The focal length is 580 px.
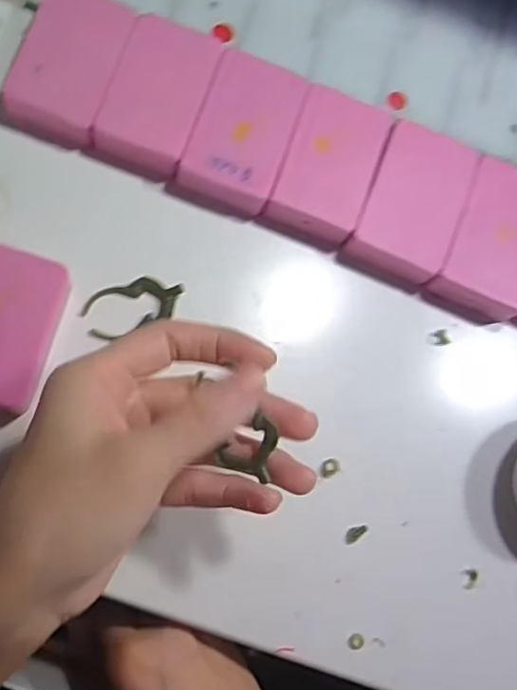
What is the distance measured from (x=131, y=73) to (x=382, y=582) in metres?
0.266

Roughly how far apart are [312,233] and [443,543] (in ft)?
0.524

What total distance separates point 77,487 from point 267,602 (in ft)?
0.424

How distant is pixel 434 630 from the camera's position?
271mm

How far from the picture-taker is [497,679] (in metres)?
0.271

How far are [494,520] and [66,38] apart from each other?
30.6 cm

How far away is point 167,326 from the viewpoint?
0.707 ft

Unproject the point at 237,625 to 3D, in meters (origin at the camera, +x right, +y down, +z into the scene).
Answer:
(-0.011, 0.126, 0.251)

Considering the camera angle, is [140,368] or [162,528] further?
[162,528]

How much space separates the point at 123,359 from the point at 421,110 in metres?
0.219

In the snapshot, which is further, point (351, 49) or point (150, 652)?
point (351, 49)

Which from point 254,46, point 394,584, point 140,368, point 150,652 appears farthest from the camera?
point 254,46

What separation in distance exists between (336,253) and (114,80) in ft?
0.442

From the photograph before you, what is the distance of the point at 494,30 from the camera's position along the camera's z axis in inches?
13.59

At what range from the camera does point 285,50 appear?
1.031 feet

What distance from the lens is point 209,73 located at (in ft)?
0.949

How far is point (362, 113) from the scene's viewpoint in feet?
0.991

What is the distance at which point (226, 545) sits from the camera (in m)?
0.256

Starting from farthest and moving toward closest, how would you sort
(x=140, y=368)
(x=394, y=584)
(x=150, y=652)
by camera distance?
1. (x=394, y=584)
2. (x=150, y=652)
3. (x=140, y=368)

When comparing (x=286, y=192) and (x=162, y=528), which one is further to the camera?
(x=286, y=192)

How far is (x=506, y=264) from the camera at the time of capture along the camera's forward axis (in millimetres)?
301

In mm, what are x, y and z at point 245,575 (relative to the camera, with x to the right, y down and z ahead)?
(-7, 105, 256)

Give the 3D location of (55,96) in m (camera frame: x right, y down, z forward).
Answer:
(-0.096, -0.114, 0.271)
